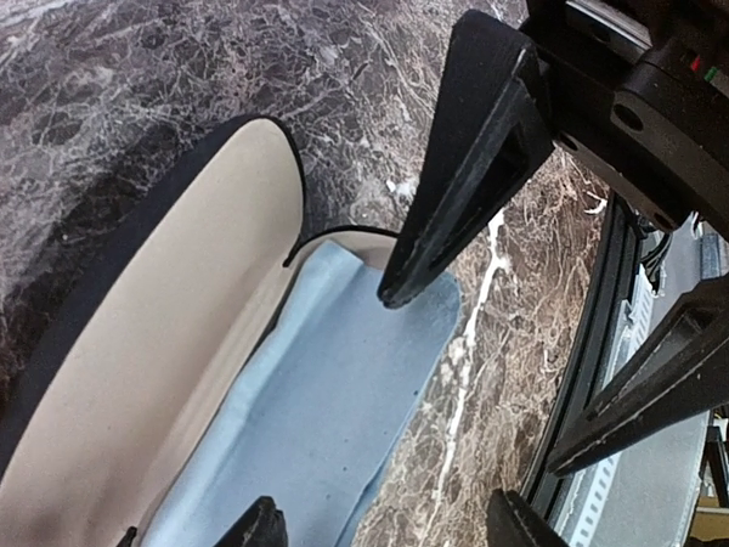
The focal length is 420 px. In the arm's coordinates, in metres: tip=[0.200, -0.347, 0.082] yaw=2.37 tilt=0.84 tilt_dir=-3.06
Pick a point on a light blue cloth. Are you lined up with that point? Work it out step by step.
Light blue cloth: at (306, 428)
Where the gripper would land, going straight down: (361, 502)
Offset right in the image ≈ -0.003 m
Offset up in the image ≈ 0.018 m
Image right, in the arm's axes = (cos(yaw), sin(yaw)) = (cos(2.37), sin(2.37)) = (-0.717, 0.697)
Image up, in the arm's axes = (-sin(yaw), cos(yaw)) = (-0.697, -0.717)
Move = offset right × image right + offset up × image up = -0.003 × (-0.717, 0.697) + 0.018 × (-0.697, -0.717) = (-0.010, -0.015) m
New position = tip + move = (0.200, -0.347) + (-0.010, -0.015) = (0.190, -0.362) m
Length of the move = √((-0.010)² + (-0.015)²) = 0.018 m
Lined up (within 0.02 m)? 0.018 < 0.02, so yes
